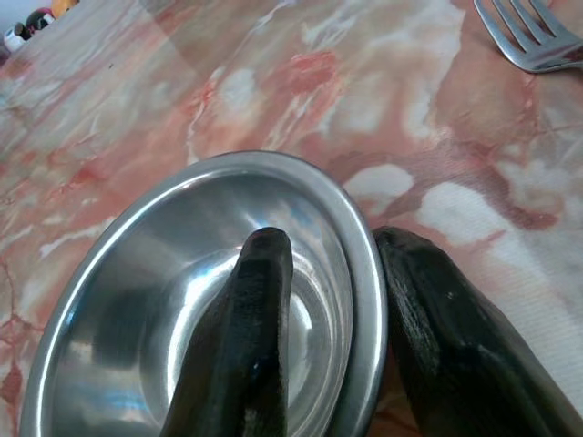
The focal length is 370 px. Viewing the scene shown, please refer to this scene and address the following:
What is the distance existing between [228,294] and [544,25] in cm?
17.9

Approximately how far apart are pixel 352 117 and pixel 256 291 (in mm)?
133

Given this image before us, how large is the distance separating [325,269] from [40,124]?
416 mm

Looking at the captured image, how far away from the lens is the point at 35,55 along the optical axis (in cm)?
61.4

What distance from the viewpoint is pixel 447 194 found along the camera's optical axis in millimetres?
136

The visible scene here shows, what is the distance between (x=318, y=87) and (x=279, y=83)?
0.108ft

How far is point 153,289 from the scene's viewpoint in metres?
0.146

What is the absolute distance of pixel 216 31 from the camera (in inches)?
12.73

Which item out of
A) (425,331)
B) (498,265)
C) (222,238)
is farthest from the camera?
(222,238)

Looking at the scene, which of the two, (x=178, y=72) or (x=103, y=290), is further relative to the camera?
(x=178, y=72)

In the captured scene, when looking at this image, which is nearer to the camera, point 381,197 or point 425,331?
point 425,331

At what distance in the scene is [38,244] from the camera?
25.4 centimetres

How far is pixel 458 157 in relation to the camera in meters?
0.143

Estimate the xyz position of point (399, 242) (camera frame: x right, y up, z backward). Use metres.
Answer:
(0.026, -0.007, -0.087)

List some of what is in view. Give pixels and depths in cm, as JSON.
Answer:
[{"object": "fork", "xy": [532, 41], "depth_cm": 15.6}]

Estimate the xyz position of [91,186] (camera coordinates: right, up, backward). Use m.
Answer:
(-0.144, 0.019, -0.266)

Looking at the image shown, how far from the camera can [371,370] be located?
2.78 inches

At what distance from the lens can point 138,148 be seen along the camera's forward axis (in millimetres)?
267
